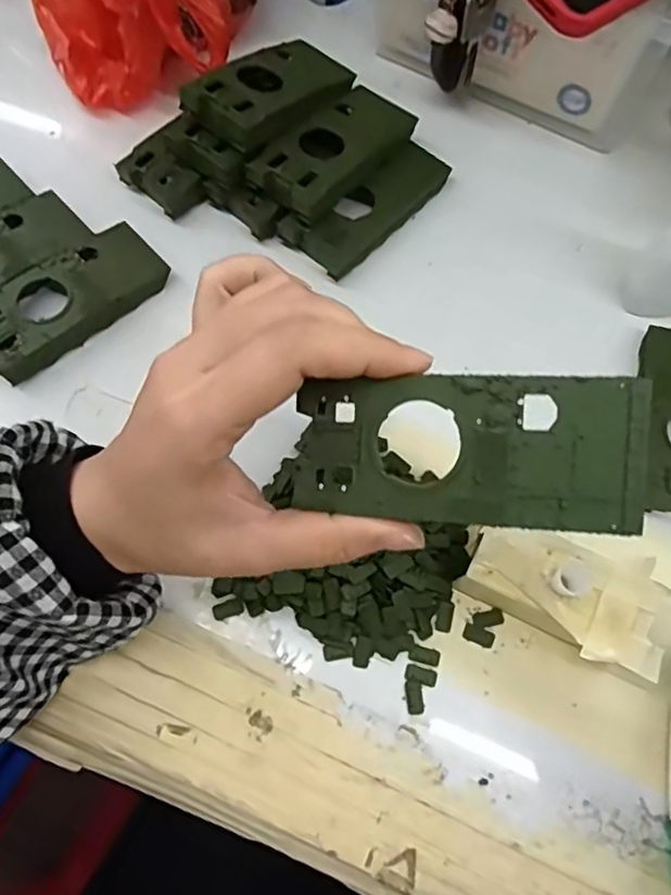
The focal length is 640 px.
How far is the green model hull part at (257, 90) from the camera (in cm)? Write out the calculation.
Edges: (204, 128), (320, 51)
Actual size ≈ 7.9 cm
Size in pixels = √((320 − 204)² + (128 − 51)²) = 139 px
Distance from the camera = focal length × actual size / size in pixels = 640 × 7.9 / 139 = 36.4 cm
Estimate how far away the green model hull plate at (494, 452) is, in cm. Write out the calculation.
Edges: (295, 445), (647, 466)
Actual size ≈ 10.7 cm
Size in pixels = √((647 − 295)² + (466 − 445)²) = 353 px
Distance from the camera = focal length × actual size / size in pixels = 640 × 10.7 / 353 = 19.4 cm
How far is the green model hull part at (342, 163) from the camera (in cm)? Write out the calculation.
Edges: (273, 200), (386, 100)
Actual size ≈ 8.7 cm
Size in pixels = √((386 − 273)² + (200 − 100)²) = 151 px
Distance from the camera = focal length × actual size / size in pixels = 640 × 8.7 / 151 = 36.9 cm
